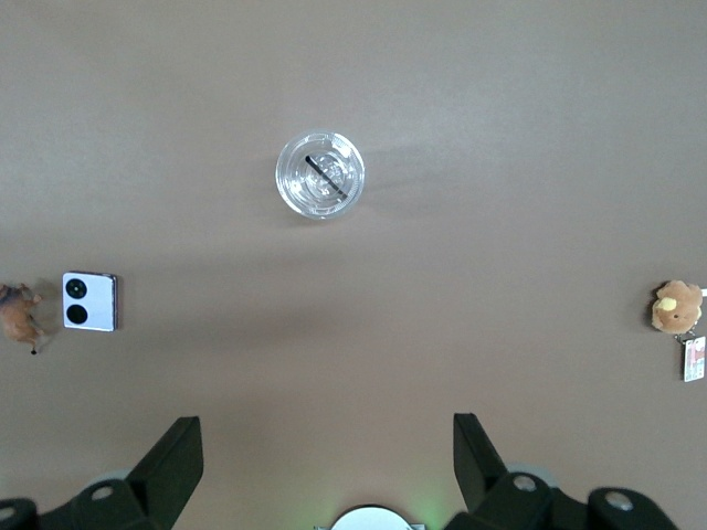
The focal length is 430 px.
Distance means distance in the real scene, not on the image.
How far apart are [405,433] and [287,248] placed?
1.143ft

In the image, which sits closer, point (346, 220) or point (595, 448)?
point (346, 220)

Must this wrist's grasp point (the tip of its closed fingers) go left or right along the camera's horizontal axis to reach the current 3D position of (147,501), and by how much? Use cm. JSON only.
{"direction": "left", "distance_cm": 4.5}

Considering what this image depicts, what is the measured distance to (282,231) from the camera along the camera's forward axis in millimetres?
626

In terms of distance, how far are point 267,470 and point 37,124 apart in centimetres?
63.1

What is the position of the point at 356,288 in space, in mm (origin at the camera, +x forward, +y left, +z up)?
(640, 0, -33)

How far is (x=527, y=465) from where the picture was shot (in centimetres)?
69.0

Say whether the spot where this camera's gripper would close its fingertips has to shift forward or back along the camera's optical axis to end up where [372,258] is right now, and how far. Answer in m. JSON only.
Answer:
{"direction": "forward", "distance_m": 0.468}

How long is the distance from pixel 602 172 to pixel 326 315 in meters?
0.448

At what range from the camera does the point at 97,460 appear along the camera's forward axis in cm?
70.3

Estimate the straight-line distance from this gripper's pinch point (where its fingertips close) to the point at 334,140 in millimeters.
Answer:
369

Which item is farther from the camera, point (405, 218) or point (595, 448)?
point (595, 448)

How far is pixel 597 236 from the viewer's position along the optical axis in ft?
2.031

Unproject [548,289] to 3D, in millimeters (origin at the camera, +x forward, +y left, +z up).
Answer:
(635, -287, -34)

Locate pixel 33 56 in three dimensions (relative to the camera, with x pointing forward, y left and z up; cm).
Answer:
(58.8, 44.7, 29.1)

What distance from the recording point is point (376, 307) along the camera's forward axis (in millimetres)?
645

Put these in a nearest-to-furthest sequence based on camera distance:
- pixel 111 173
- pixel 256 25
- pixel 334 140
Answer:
1. pixel 334 140
2. pixel 256 25
3. pixel 111 173

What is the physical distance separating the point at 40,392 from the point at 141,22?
0.588 meters

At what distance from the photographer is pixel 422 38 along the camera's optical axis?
0.574m

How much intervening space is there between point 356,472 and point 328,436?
78 millimetres

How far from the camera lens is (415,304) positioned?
2.110 ft

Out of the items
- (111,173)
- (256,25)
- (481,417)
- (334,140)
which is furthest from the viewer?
(481,417)

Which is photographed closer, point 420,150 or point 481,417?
point 420,150

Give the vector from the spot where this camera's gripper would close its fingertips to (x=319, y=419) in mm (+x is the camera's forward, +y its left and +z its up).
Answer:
(517, 47, -183)

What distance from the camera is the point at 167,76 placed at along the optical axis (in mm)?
589

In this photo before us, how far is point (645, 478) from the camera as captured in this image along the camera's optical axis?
690 mm

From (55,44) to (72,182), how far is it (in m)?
0.187
